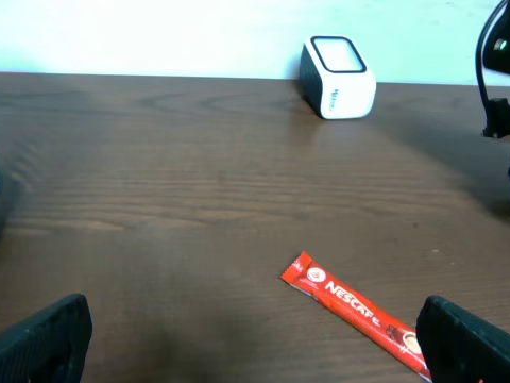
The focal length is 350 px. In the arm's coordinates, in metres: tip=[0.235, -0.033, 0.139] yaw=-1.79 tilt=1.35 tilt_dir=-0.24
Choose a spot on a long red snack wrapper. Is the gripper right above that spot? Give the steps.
Long red snack wrapper: pixel (305, 276)
Going straight down, the gripper lands: below the picture
Gap right in the picture ≈ 0.059 m
Gap up in the picture ≈ 0.125 m
Picture right, in the arm's axes = (cos(yaw), sin(yaw)) = (cos(-1.79), sin(-1.79)) = (-0.217, -0.976)
Picture up, in the arm's axes = (-sin(yaw), cos(yaw)) = (0.976, -0.217)
Move = gap right · picture right + gap up · picture up = 0.059 · (-0.217, -0.976) + 0.125 · (0.976, -0.217) = (0.109, -0.085) m
New position = tip + move = (0.235, -0.033) + (0.109, -0.085) = (0.344, -0.118) m
Distance to move = √(0.109² + (-0.085)²) = 0.138 m
Lined up (within 0.02 m)? 0.138 ≥ 0.02, so no
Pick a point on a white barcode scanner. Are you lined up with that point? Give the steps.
White barcode scanner: pixel (338, 81)
Going straight down, the gripper lands: below the picture
Gap right in the picture ≈ 0.129 m
Gap up in the picture ≈ 0.420 m
Picture right, in the arm's axes = (cos(yaw), sin(yaw)) = (cos(-1.79), sin(-1.79)) = (-0.217, -0.976)
Picture up, in the arm's axes = (-sin(yaw), cos(yaw)) = (0.976, -0.217)
Move = gap right · picture right + gap up · picture up = 0.129 · (-0.217, -0.976) + 0.420 · (0.976, -0.217) = (0.382, -0.217) m
New position = tip + move = (0.235, -0.033) + (0.382, -0.217) = (0.617, -0.250) m
Distance to move = √(0.382² + (-0.217)²) = 0.439 m
Lined up (within 0.02 m)? 0.439 ≥ 0.02, so no
